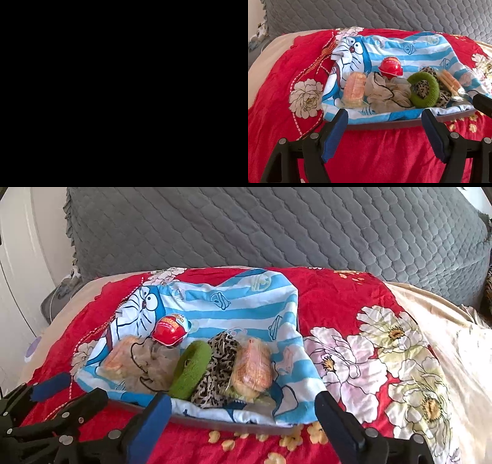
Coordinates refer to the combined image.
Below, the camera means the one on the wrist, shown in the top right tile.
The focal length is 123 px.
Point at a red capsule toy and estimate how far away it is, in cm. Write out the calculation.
Pixel: (391, 67)
Opposite edges: (379, 70), (401, 65)
Size in the image = √((401 - 379)² + (70 - 65)²) = 23 px
Real size ≈ 4.6 cm
Depth = focal length × real size / size in the image = 123 × 4.6 / 23 = 24.6 cm
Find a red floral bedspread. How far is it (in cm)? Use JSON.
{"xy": [378, 160], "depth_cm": 16.0}
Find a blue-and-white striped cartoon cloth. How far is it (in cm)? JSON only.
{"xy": [407, 53], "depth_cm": 33.5}
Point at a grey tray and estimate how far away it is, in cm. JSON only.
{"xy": [378, 126], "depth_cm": 18.4}
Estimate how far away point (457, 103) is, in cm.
20.2
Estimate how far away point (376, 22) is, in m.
0.505
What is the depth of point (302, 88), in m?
0.222
